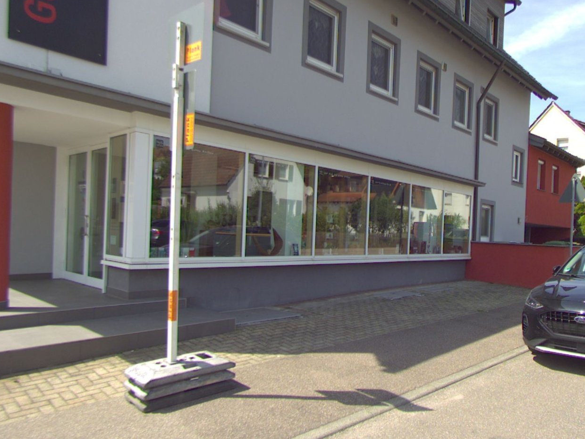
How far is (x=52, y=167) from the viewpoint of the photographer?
885 centimetres

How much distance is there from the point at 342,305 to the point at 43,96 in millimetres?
5328

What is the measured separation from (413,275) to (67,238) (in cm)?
758

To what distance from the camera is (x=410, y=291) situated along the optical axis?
9913 millimetres

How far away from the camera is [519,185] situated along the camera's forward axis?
16077 millimetres

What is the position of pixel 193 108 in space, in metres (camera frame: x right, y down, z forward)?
(-0.82, -0.90, 4.12)

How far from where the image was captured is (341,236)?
11.4 m

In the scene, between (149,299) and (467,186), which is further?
(467,186)

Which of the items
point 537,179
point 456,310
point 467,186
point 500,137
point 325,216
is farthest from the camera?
point 537,179

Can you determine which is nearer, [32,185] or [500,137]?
[32,185]

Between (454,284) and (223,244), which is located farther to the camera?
(454,284)

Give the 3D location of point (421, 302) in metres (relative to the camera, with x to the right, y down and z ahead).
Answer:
(2.57, 1.58, 9.04)

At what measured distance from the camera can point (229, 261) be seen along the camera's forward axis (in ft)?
25.1

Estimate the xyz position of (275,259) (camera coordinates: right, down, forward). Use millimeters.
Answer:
(-283, 667, 8225)

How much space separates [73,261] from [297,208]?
419cm

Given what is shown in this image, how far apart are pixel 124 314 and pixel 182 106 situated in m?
3.27

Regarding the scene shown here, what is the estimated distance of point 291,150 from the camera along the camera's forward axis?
849 cm

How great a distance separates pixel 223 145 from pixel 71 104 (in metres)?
2.13

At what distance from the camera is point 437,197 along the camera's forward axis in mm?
12253

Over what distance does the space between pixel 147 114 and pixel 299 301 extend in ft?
13.3

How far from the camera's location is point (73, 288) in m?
7.67

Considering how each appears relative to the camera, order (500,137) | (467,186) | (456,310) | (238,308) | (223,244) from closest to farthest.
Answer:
(238,308) < (456,310) < (223,244) < (467,186) < (500,137)

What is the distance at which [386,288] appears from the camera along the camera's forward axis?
10519mm
